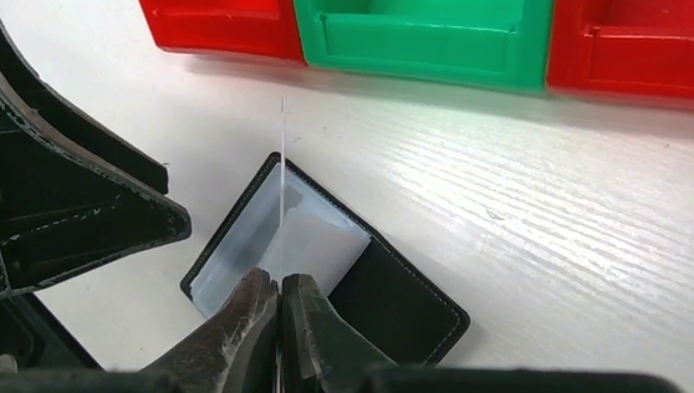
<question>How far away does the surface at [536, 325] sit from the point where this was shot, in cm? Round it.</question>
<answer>roughly 24 cm</answer>
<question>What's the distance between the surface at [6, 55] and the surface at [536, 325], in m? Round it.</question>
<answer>roughly 0.25 m</answer>
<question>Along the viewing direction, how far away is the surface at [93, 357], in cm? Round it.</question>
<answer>roughly 34 cm</answer>
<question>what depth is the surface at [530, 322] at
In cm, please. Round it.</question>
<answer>roughly 24 cm</answer>
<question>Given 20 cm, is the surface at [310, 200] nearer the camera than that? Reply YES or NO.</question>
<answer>NO</answer>
